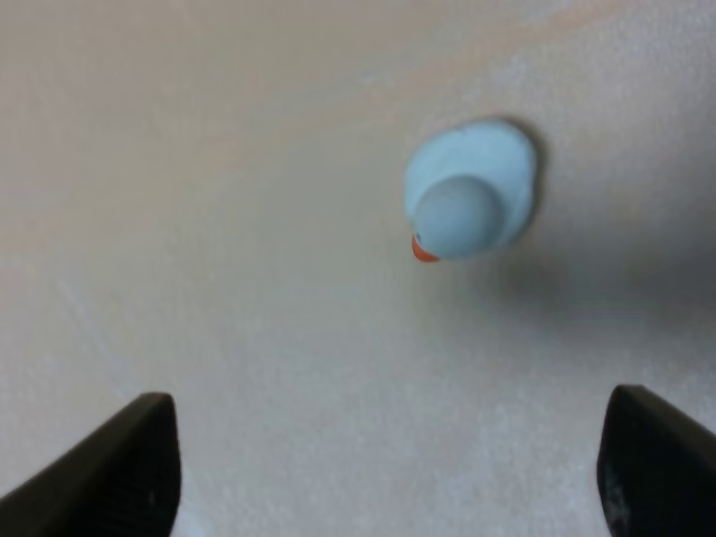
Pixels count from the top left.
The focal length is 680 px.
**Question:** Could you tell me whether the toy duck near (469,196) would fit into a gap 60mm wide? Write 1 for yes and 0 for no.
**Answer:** 1

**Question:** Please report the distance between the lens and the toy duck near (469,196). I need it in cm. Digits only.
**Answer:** 22.4

